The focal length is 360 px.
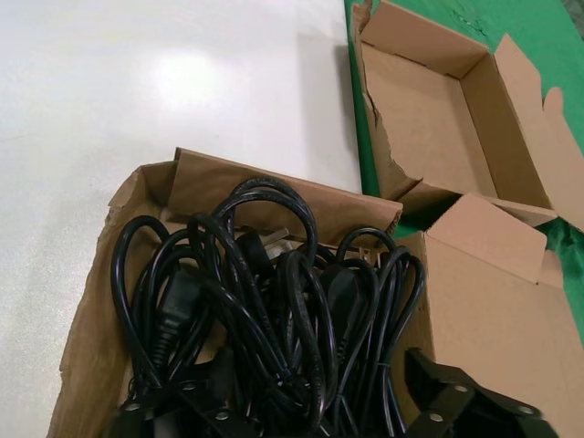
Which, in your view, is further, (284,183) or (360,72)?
(360,72)

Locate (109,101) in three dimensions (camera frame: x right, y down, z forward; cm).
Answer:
(-15.4, -9.9, 29.5)

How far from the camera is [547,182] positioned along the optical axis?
0.392m

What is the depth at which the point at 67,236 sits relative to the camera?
0.790 feet

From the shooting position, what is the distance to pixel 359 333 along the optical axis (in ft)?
0.731

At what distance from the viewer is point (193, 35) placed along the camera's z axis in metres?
0.360

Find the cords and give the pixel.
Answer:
(309, 388)

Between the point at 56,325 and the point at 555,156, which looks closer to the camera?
the point at 56,325

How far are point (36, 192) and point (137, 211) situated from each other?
78mm

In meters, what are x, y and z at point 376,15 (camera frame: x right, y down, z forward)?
(0.095, -0.237, 0.408)

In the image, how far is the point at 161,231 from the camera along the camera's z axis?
225 mm

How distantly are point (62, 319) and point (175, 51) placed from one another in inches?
10.17

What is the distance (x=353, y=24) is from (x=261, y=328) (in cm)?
34.8

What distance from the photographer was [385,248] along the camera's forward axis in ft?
0.989

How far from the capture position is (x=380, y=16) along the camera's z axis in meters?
0.410

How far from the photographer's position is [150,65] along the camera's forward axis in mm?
326

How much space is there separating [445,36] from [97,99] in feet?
1.318

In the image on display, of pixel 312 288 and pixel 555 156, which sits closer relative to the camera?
pixel 312 288
